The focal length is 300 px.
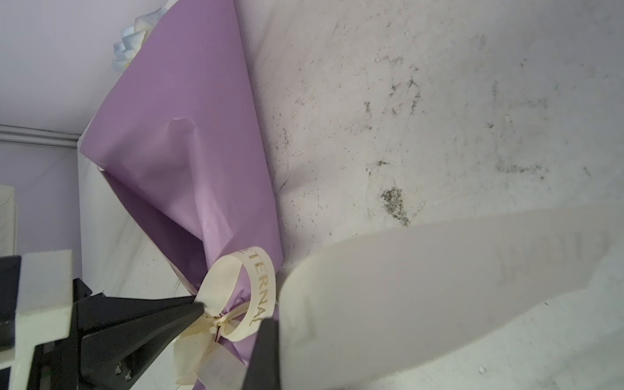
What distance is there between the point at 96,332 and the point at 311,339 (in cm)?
17.2

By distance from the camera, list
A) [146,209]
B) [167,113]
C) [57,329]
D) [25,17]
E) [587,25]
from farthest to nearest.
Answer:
1. [25,17]
2. [146,209]
3. [167,113]
4. [587,25]
5. [57,329]

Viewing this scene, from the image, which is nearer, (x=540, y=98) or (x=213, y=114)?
(x=540, y=98)

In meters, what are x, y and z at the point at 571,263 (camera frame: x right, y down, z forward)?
(0.128, 0.030, 0.171)

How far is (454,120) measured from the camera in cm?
19.7

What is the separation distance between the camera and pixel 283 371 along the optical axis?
0.245ft

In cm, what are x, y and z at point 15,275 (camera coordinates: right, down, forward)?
(-13.1, 3.4, 12.1)

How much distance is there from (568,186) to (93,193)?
30.13 inches

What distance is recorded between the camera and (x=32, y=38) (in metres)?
0.429

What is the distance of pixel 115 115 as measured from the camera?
21.5cm

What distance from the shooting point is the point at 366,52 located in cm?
23.0

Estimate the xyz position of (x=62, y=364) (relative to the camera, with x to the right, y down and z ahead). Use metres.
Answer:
(-0.147, 0.093, 0.169)

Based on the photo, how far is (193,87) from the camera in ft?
0.715

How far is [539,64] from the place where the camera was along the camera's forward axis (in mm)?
172

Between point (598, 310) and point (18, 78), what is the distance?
820 mm

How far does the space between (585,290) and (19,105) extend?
0.894 metres

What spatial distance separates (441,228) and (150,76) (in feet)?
0.774

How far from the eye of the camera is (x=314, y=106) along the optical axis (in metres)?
0.260

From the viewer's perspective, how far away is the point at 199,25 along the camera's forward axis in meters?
0.245

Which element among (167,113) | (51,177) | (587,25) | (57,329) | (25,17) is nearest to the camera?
(57,329)

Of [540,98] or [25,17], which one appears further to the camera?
[25,17]

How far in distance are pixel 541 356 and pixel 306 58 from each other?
0.245 m

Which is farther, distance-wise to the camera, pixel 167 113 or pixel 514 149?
pixel 167 113
